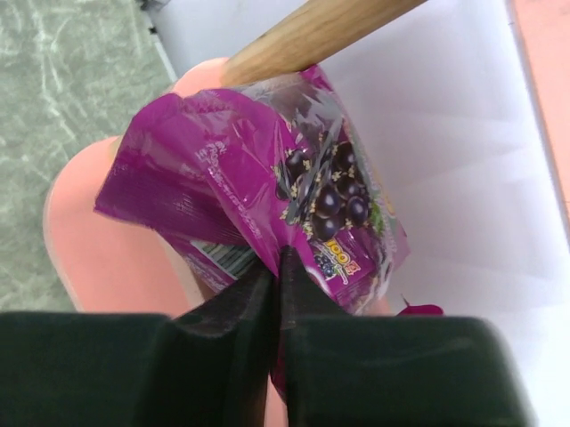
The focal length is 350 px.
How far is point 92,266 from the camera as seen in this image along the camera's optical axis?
0.974ft

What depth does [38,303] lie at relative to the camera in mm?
287

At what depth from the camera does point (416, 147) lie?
0.35 metres

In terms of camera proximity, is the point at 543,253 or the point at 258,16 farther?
the point at 258,16

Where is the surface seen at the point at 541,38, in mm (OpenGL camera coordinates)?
(55, 38, -76)

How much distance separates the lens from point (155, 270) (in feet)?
1.11

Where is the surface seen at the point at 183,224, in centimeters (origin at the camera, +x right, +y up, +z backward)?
(-3.9, -0.5, -12.4)

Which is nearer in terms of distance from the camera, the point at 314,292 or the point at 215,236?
the point at 314,292

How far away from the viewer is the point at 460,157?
335mm

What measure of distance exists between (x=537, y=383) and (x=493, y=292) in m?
0.13

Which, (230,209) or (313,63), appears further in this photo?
(313,63)

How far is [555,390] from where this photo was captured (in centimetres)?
38.5

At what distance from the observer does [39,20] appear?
330mm

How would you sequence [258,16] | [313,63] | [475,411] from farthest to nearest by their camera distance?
1. [258,16]
2. [313,63]
3. [475,411]

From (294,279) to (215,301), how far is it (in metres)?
0.03

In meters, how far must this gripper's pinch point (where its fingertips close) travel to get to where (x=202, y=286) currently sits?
0.06

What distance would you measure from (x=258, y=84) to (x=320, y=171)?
0.165ft

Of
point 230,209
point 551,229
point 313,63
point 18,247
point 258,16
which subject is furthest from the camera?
point 258,16

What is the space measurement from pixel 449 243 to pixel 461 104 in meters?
0.14

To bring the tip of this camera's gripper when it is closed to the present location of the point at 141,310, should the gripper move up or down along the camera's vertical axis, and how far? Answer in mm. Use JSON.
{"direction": "down", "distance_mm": 73}

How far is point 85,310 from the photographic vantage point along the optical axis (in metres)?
0.29

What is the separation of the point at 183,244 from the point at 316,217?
0.197 ft

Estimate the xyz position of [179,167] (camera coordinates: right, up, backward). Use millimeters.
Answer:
(-37, 14, -114)

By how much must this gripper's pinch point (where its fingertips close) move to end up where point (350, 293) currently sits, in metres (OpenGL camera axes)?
(0.033, -0.020, -0.015)

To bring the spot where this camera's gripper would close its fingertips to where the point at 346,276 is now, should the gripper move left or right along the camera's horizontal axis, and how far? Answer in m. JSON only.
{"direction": "right", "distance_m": 0.030}

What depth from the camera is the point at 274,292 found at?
0.09m

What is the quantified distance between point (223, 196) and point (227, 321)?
0.05 metres
